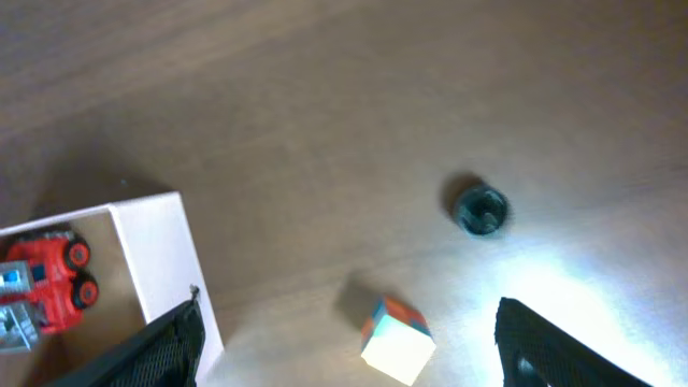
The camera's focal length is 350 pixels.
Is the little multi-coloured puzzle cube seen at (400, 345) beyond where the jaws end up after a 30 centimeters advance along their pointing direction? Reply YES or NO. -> NO
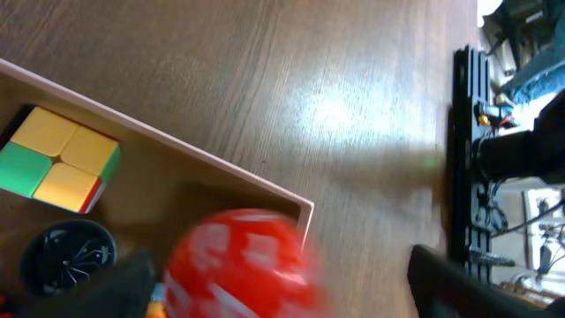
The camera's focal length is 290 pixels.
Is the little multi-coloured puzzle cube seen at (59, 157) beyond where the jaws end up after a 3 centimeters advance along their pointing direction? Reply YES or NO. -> YES
